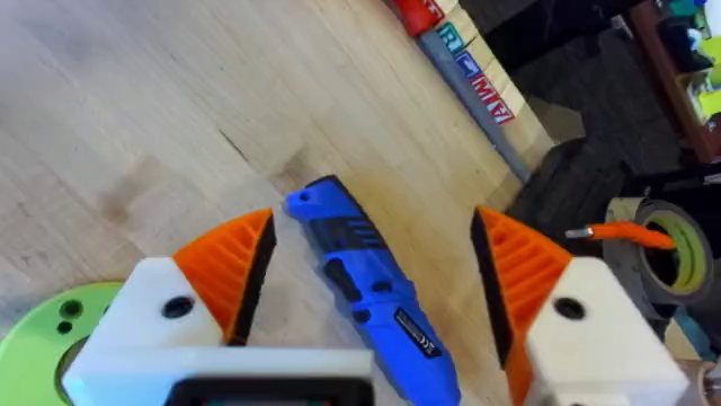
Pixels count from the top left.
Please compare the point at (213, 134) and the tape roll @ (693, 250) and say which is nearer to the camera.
The point at (213, 134).
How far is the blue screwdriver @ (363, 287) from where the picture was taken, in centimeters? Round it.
29 centimeters.
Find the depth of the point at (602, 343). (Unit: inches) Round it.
3 inches.
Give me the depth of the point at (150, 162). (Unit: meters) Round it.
0.26 meters.
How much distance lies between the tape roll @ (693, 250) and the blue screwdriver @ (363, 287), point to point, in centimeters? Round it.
37 centimeters.
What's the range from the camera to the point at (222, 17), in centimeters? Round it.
31 centimeters.
